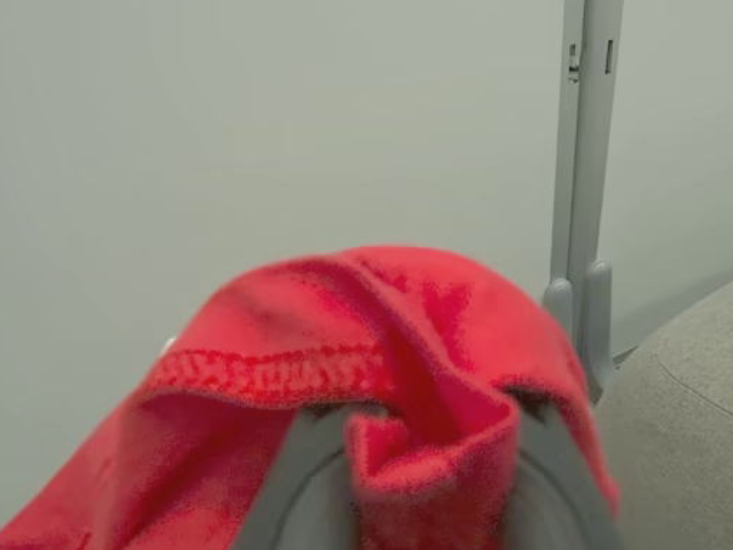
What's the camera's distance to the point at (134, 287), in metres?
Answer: 0.551
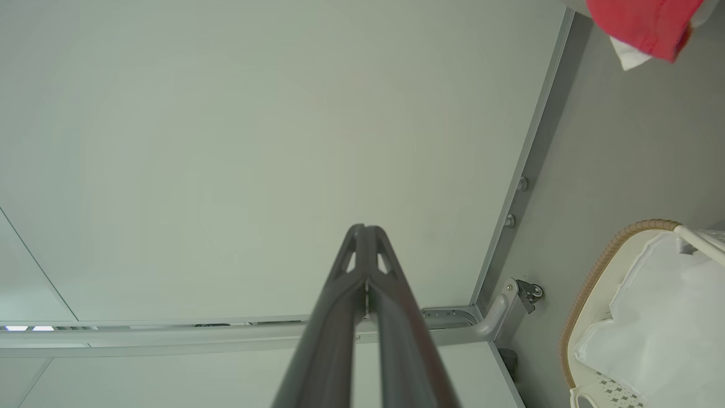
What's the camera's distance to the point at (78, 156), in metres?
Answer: 0.561
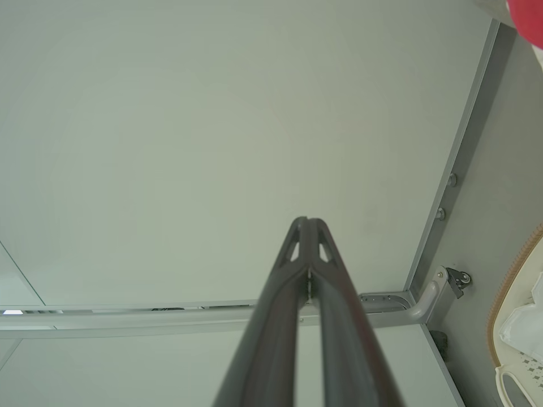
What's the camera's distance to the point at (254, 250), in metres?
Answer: 0.792
